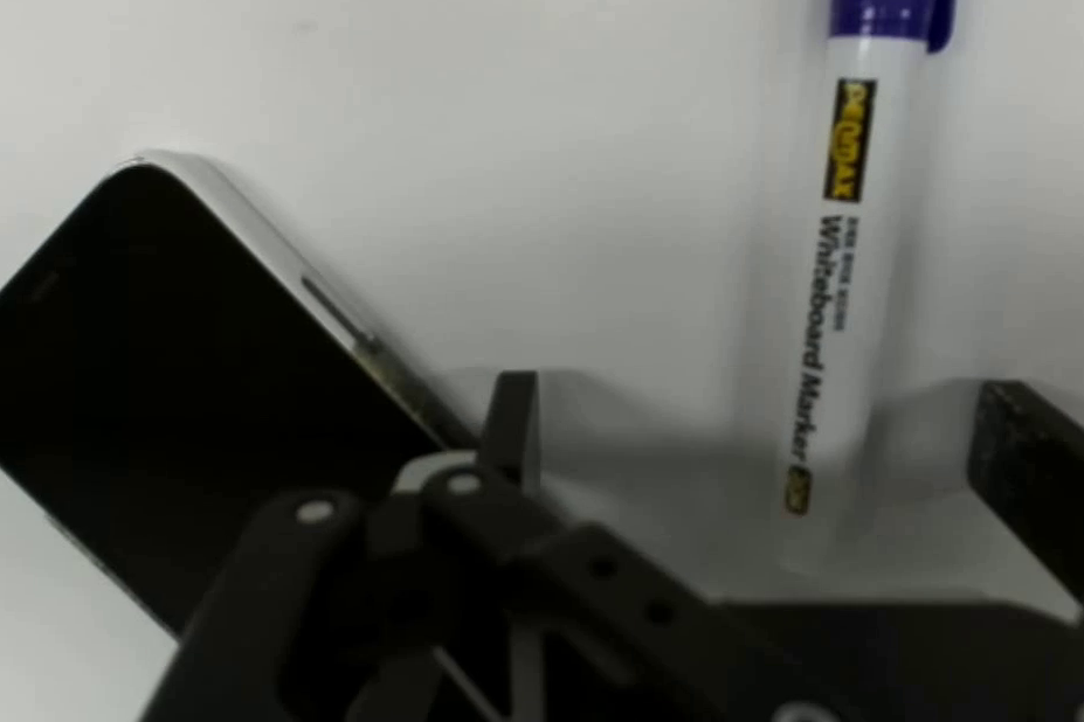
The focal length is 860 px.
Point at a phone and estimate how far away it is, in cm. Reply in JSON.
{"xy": [188, 383], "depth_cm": 16.0}
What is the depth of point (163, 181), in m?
0.152
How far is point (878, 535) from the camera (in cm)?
16.6
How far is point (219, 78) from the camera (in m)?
0.156
